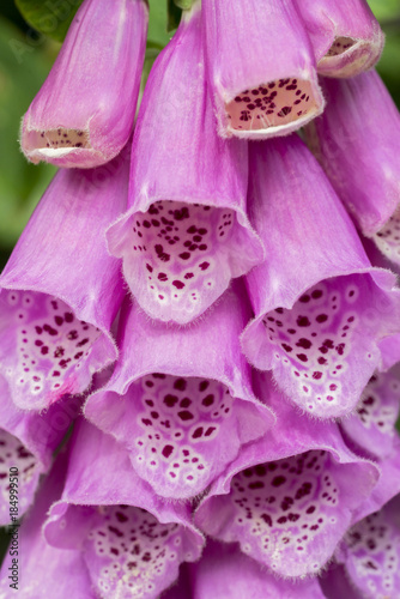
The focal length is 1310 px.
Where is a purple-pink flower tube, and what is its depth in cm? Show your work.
Location: (181, 398)
Edge pixels: (162, 494), (229, 290)
Size in pixels = sqrt((229 - 162)**2 + (494 - 290)**2) = 215 px
True size ~ 3.3 cm
Distance from the camera = focal length * true size / size in pixels = 1310 * 3.3 / 215 = 20.1 cm
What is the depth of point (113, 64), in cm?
20.1
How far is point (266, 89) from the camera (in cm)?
19.1
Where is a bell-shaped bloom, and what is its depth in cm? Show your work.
Location: (182, 192)
Edge pixels: (185, 14), (185, 321)
Size in pixels = 321 - 14 = 307 px
True size ~ 4.6 cm
Distance from the camera = focal length * true size / size in pixels = 1310 * 4.6 / 307 = 19.6 cm
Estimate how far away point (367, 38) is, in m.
0.20
